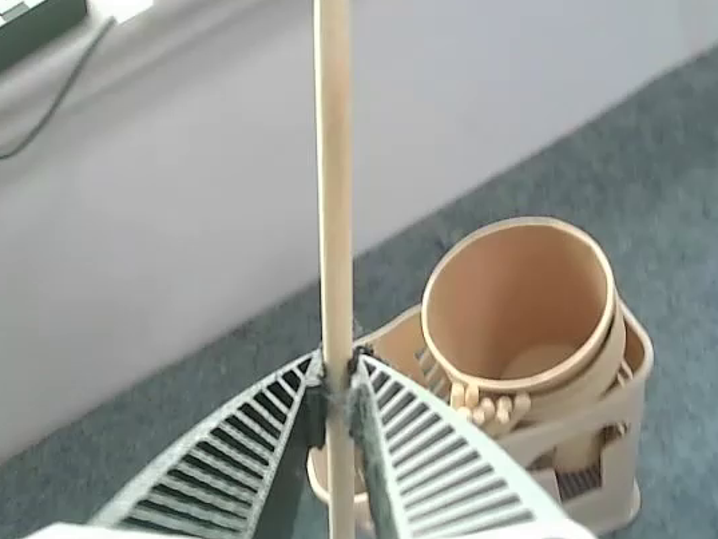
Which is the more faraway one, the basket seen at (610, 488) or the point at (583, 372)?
The basket seen at (610, 488).

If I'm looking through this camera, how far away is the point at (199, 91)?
Around 393 mm.

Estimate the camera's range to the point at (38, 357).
Around 482 mm.

